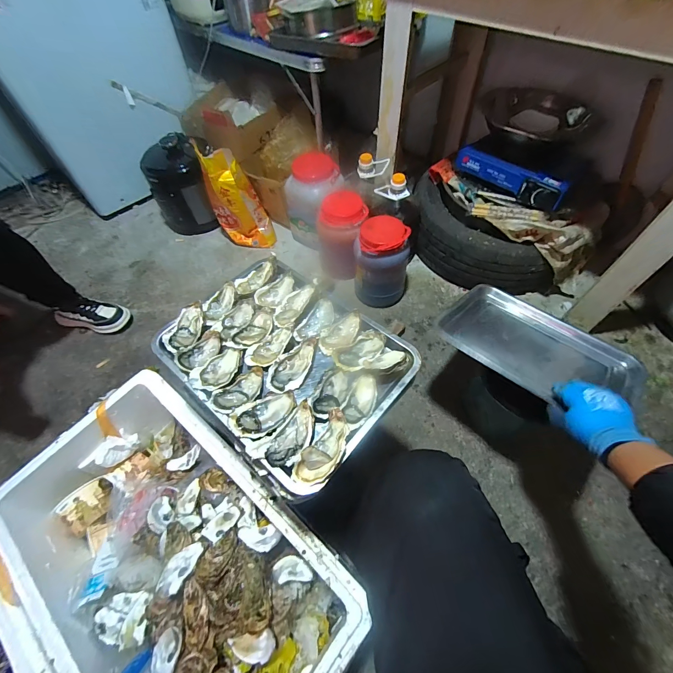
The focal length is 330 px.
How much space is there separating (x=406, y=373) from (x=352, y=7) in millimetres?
1264

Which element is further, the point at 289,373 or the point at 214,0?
the point at 214,0

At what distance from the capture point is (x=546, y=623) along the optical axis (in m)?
0.357

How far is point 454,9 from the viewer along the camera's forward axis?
0.791 metres

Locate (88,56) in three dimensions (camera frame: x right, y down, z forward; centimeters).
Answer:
(-84.9, -95.8, 113.5)

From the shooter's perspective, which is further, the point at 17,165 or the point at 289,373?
the point at 17,165

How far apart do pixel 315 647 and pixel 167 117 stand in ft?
5.891

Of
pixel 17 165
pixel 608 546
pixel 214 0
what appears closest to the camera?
pixel 608 546

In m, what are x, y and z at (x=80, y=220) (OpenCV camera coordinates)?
(-1.164, -0.529, 1.509)

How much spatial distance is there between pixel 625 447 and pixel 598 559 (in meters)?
0.525

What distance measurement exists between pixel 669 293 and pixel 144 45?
6.567 feet

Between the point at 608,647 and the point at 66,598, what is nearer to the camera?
the point at 66,598

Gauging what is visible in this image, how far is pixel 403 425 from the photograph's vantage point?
96.5cm

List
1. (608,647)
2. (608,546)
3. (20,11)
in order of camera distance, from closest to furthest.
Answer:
(608,647)
(608,546)
(20,11)

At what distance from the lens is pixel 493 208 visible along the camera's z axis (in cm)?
103.2

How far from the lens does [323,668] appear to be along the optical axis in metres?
0.496

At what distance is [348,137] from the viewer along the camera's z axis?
2.181 m

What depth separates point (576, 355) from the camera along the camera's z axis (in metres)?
0.737

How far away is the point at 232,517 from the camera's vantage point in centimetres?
66.6

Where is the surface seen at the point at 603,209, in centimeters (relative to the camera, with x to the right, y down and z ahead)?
(90.2, -42.9, 111.8)

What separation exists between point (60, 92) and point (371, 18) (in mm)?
1110

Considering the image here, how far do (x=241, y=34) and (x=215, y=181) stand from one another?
0.599 m

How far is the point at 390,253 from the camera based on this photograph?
101.7 centimetres
